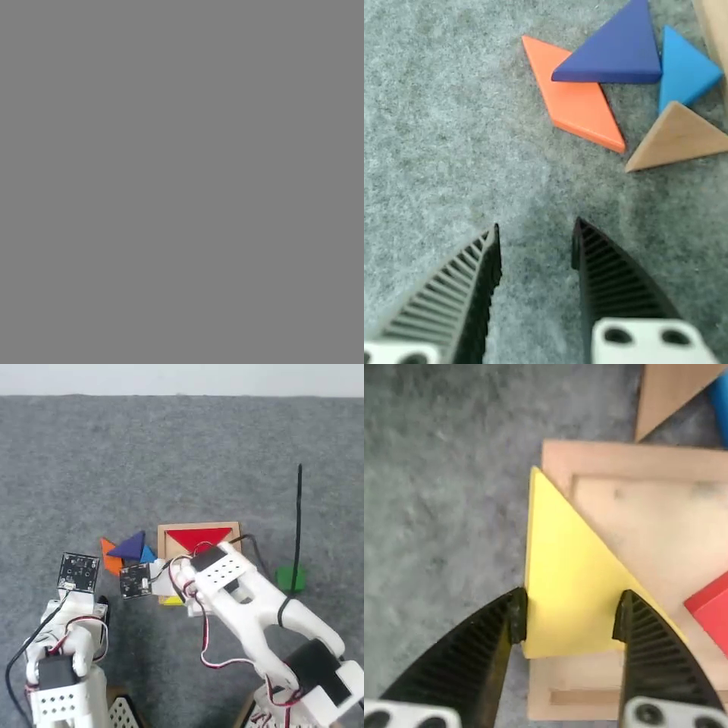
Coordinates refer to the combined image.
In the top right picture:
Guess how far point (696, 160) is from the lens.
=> Approx. 14.1 cm.
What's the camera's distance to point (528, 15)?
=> Approx. 15.5 cm.
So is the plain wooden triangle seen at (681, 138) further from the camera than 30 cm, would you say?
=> No.
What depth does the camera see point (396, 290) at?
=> Approx. 14.0 cm.
